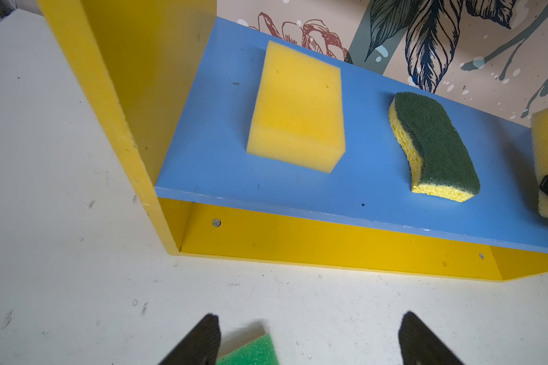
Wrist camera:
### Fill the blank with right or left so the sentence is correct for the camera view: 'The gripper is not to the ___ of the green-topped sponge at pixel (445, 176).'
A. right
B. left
A

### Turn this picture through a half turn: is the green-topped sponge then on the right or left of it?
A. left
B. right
A

